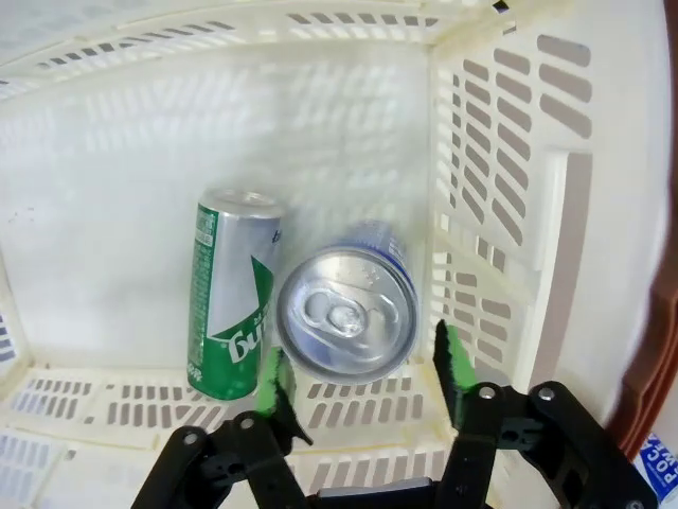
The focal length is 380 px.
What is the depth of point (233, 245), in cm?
20.6
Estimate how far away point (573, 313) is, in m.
0.111
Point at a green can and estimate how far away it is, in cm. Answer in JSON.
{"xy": [228, 301], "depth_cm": 21.7}
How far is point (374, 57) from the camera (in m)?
0.223
